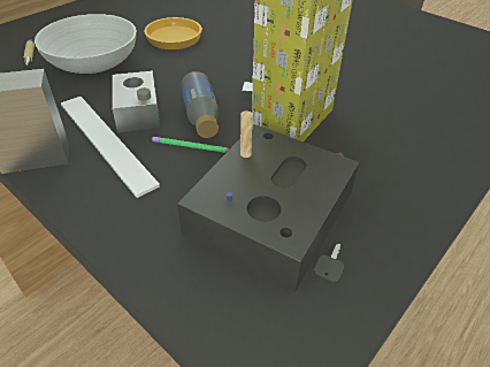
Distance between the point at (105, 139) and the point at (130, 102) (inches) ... 2.4
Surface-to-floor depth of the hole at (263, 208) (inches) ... 0.5
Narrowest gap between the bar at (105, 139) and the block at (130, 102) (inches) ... 0.3
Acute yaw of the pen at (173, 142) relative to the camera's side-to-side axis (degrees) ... 12
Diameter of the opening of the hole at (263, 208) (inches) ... 1.4
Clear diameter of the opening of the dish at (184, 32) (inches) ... 4.0
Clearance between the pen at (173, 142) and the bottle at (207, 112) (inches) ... 0.4
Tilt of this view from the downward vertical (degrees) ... 45
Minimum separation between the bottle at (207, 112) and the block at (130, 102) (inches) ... 1.6
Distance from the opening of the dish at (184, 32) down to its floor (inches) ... 0.6
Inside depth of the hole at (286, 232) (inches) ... 0.3
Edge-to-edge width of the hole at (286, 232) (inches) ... 0.5
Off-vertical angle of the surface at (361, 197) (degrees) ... 90
